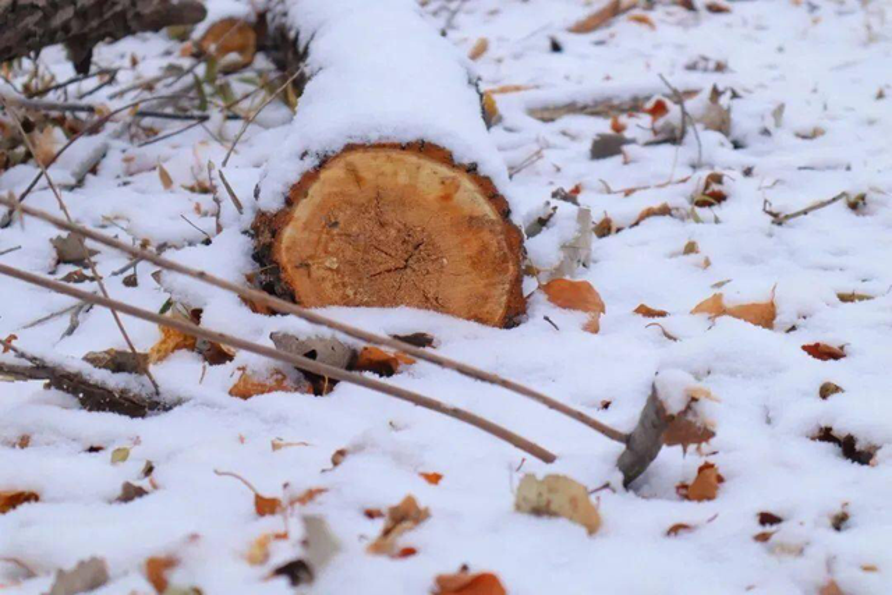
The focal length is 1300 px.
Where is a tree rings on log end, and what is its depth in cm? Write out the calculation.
Pixel: (393, 236)
Edge pixels: (254, 222), (521, 250)
Apparent span = √((521 - 254)² + (250 - 222)²) = 268 px
Real span ≈ 23.8 cm
Depth = focal length · real span / apparent span = 1300 · 23.8 / 268 = 115.4 cm
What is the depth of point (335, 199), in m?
1.132
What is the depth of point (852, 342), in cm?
112.4
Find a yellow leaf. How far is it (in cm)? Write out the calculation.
Pixel: (558, 500)
Edge pixels: (517, 487), (600, 514)
Apparent span = √((600 - 517)² + (514 - 487)²) = 87 px
Real span ≈ 6.0 cm
Depth = focal length · real span / apparent span = 1300 · 6.0 / 87 = 89.7 cm
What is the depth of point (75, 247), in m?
1.350
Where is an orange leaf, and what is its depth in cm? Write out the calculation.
Pixel: (261, 385)
Edge pixels: (229, 389), (293, 383)
Apparent span = √((293 - 229)² + (389 - 383)²) = 64 px
Real span ≈ 5.3 cm
Depth = focal length · real span / apparent span = 1300 · 5.3 / 64 = 107.7 cm
